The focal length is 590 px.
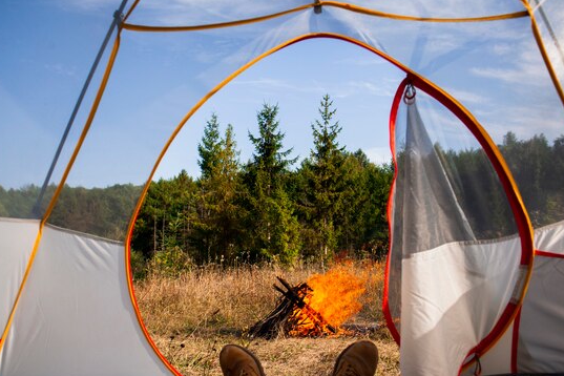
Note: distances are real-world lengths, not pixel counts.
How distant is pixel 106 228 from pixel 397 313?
5.09 feet

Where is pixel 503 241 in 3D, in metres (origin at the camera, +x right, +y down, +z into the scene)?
(1.02, 0.24, 2.71)

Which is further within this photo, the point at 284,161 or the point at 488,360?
the point at 284,161

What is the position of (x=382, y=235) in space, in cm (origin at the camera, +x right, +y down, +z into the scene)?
(258, 122, 1506)

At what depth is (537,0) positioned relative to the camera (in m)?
2.49

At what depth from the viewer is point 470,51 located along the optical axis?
2688 millimetres

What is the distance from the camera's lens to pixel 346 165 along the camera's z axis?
50.8 ft

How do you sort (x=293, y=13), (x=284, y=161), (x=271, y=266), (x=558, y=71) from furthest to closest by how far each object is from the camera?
(x=284, y=161)
(x=271, y=266)
(x=293, y=13)
(x=558, y=71)

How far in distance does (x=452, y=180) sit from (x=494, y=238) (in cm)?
33

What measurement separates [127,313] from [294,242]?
9981mm

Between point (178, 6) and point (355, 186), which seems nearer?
point (178, 6)

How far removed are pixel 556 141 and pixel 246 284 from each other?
5.07m

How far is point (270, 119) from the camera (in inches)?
600

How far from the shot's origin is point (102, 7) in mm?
2945

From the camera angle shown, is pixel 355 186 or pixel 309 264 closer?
pixel 309 264

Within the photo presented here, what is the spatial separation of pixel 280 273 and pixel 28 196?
5411 millimetres

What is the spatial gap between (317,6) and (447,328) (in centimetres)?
167

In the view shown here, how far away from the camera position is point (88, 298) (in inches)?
118

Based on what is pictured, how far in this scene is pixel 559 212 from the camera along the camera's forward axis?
270 centimetres

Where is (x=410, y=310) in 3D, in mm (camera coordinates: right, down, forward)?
(531, 507, 2437)

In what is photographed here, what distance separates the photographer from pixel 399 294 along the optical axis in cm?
281

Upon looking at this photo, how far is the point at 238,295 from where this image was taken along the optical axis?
22.7ft

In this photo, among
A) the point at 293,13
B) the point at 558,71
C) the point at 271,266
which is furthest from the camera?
the point at 271,266
